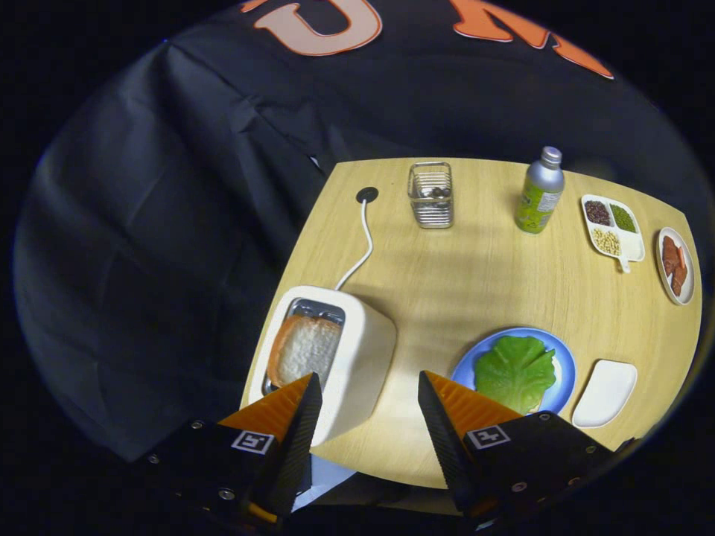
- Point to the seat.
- No seat in view, so I can't say.
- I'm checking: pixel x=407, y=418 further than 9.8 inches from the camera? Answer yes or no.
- Yes.
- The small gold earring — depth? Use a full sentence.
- I can't spot any small gold earring.
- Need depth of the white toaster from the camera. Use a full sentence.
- Along the camera's viewing axis, the white toaster is 9.6 inches out.
